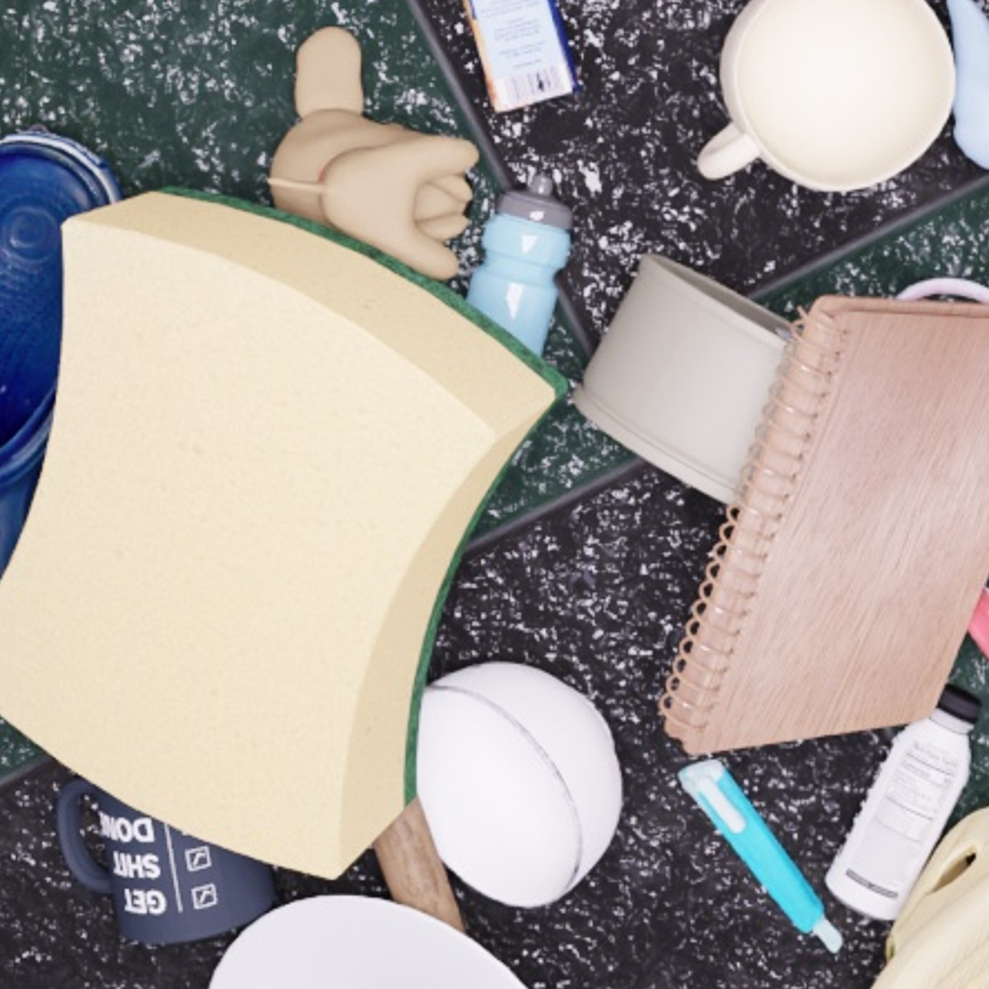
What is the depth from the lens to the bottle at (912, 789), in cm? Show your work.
Edge pixels: (966, 690), (855, 912)
Real span across the line of sight ≈ 12.1 cm
Span in the image = √((966 - 855)² + (912 - 690)²) = 248 px
Focal length ≈ 2040 px
Depth = focal length × real span / span in the image = 2040 × 12.1 / 248 = 99.5 cm
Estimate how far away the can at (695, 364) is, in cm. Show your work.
Edge pixels: (737, 293), (650, 464)
Real span across the line of sight ≈ 8.6 cm
Span in the image = √((737 - 650)² + (464 - 293)²) = 192 px
Depth = focal length × real span / span in the image = 2040 × 8.6 / 192 = 91.4 cm
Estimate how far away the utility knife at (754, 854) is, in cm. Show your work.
Edge pixels: (691, 763), (840, 949)
Real span across the line of sight ≈ 11.8 cm
Span in the image = √((840 - 691)² + (949 - 763)²) = 238 px
Depth = focal length × real span / span in the image = 2040 × 11.8 / 238 = 101.1 cm
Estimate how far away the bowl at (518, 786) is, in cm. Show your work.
Edge pixels: (521, 664), (522, 909)
Real span across the line of sight ≈ 11.4 cm
Span in the image = √((522 - 521)² + (909 - 664)²) = 245 px
Depth = focal length × real span / span in the image = 2040 × 11.4 / 245 = 94.9 cm
